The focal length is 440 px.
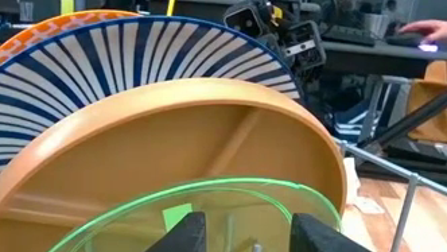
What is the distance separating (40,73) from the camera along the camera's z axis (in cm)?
20.9

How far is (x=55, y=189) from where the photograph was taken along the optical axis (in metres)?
0.169

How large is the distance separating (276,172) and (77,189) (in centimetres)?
9.1

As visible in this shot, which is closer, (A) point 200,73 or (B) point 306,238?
(B) point 306,238

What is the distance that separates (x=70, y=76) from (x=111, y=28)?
33mm

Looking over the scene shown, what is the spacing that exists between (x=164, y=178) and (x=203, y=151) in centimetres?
2.0

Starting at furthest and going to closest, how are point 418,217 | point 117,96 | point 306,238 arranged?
1. point 418,217
2. point 117,96
3. point 306,238

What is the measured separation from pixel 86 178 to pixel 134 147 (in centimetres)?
2.3

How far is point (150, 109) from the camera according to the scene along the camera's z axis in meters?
0.156

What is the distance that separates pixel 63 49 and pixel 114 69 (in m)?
0.027

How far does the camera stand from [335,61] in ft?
4.332

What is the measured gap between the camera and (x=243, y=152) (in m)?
0.194

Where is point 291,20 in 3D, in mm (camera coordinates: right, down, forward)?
(86, -134, 578)

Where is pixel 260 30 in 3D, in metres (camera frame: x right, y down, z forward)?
(0.046, -0.123, 0.579)

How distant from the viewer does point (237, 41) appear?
0.237 metres

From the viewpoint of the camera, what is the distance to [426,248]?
1.583ft

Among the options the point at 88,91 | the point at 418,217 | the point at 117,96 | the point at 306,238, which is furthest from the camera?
the point at 418,217

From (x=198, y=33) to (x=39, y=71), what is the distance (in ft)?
0.264

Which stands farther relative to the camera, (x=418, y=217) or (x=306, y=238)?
(x=418, y=217)

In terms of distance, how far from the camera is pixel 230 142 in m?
0.187

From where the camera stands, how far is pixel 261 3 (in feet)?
1.922

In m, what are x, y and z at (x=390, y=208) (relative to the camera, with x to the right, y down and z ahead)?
(0.217, 0.109, 0.578)

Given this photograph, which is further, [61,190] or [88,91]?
[88,91]
